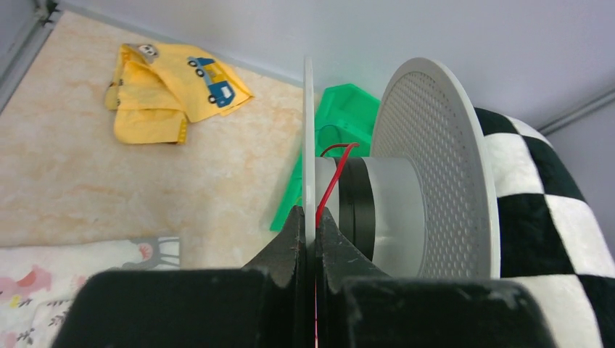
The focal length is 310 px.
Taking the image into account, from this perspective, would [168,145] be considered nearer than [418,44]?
Yes

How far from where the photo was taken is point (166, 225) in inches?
18.83

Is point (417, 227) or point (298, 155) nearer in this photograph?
point (417, 227)

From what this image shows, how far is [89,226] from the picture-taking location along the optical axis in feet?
1.432

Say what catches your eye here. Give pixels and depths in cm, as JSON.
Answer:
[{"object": "spool hub", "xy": [357, 196], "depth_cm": 16.8}, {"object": "yellow cloth", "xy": [174, 95], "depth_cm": 54.2}]

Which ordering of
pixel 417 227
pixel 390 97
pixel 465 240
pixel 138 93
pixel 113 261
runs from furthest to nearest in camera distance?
pixel 138 93, pixel 113 261, pixel 390 97, pixel 417 227, pixel 465 240

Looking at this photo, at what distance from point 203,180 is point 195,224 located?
0.079 m

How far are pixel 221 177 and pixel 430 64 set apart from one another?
45.6cm

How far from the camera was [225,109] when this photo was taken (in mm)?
610

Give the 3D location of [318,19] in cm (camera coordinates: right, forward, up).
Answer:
(1.2, 60.8, 30.2)

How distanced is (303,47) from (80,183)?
47.8 centimetres

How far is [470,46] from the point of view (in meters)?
0.658

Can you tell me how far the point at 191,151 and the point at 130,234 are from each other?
16.7cm

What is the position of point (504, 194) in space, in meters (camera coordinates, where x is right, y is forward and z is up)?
(0.380, 0.616, -0.041)

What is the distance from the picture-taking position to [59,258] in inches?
15.74

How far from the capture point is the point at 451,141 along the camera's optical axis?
137 millimetres

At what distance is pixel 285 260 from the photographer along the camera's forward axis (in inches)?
3.37

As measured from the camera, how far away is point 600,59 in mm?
683
